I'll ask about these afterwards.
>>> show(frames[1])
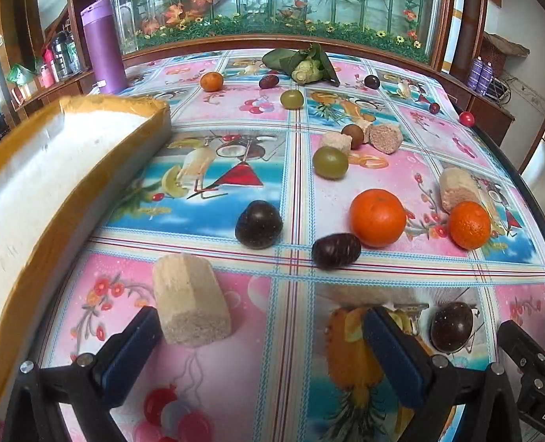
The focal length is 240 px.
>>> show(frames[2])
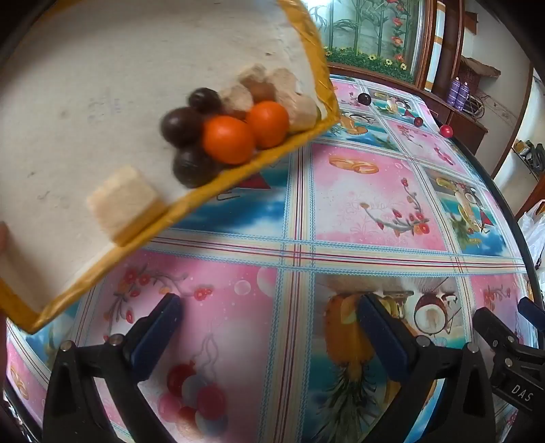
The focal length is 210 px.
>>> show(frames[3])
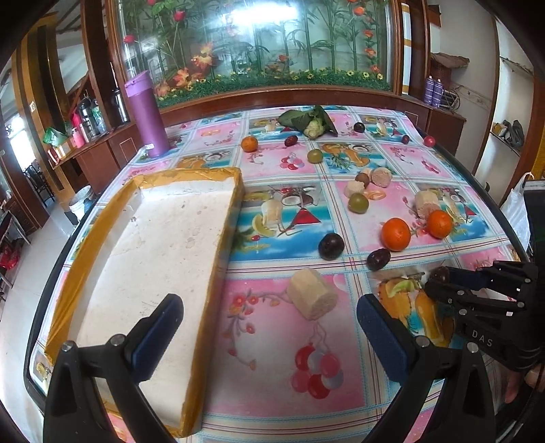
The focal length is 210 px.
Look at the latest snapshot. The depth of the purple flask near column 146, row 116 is 14.3 inches.
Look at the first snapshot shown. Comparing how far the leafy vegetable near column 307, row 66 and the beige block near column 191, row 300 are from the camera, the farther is the leafy vegetable.
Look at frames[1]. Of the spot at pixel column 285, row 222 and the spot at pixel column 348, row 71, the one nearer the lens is the spot at pixel column 285, row 222.
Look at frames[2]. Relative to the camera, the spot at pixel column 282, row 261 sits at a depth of 5.1 inches.
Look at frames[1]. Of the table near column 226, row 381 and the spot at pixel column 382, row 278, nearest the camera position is the table near column 226, row 381.
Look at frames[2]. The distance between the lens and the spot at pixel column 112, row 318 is 3.9 inches.
